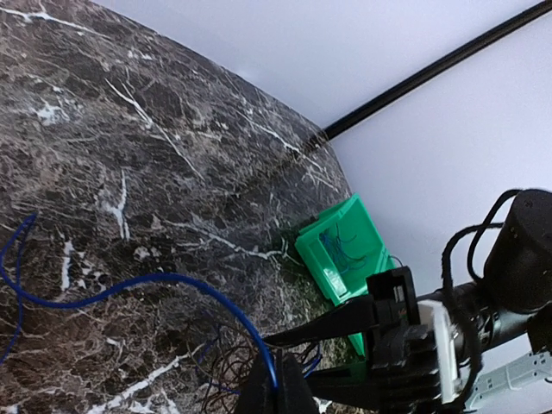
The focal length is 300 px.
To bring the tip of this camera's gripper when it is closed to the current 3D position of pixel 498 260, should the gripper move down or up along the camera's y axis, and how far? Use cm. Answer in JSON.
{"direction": "up", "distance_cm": 2.2}

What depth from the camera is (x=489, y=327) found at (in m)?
0.15

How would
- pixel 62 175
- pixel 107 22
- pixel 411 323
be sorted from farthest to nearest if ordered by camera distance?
pixel 107 22
pixel 62 175
pixel 411 323

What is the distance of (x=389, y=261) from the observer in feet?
1.68

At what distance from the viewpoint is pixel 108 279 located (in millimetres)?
205

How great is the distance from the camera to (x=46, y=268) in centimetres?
16.8

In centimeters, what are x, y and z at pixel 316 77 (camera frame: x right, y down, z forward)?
(11.5, -31.8, 66.7)

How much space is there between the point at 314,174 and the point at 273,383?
1.856ft

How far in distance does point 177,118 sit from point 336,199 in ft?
1.36

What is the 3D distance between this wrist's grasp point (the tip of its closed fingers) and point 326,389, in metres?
0.09

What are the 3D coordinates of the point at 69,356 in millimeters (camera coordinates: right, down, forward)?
(-137, 102, 153)

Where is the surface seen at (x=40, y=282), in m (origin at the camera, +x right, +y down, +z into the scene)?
(-0.161, 0.052, 0.160)

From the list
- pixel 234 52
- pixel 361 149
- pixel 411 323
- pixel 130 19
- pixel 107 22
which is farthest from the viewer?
pixel 361 149

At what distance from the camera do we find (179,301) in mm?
248

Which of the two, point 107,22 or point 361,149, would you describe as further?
point 361,149

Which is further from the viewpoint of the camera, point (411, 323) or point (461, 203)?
point (461, 203)

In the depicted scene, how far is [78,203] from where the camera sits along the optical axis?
0.689 feet

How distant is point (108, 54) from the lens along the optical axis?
0.30m

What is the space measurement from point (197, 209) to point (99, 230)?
0.388 feet

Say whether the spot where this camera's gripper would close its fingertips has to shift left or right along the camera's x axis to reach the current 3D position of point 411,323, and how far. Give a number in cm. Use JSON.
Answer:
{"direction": "right", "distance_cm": 8.4}

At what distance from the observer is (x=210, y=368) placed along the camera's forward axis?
23.6cm

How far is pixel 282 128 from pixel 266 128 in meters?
0.06

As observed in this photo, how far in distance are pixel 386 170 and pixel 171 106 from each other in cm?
64.0

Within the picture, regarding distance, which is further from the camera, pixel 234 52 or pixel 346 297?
pixel 234 52

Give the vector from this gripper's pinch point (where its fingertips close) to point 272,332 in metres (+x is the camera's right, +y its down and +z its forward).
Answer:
(0.002, 0.088, 0.227)

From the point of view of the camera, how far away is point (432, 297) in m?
0.18

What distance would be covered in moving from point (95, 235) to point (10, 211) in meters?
0.07
